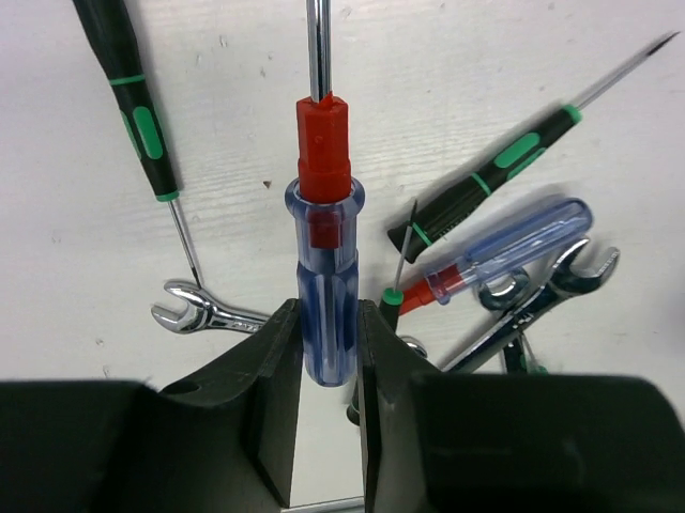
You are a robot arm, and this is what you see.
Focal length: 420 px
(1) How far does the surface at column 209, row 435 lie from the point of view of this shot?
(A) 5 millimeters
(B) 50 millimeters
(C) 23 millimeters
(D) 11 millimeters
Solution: (B) 50 millimeters
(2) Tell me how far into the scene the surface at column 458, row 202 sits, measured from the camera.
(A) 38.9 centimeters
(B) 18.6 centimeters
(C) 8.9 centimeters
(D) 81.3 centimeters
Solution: (B) 18.6 centimeters
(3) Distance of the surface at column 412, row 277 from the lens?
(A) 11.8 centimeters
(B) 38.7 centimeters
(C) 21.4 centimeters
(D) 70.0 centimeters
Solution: (C) 21.4 centimeters
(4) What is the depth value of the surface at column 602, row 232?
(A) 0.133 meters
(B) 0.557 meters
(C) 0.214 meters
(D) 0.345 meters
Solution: (C) 0.214 meters
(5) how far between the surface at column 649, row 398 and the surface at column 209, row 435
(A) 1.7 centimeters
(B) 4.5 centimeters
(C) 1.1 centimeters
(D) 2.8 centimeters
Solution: (B) 4.5 centimeters
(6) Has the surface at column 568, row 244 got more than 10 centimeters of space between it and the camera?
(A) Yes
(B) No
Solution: (A) Yes
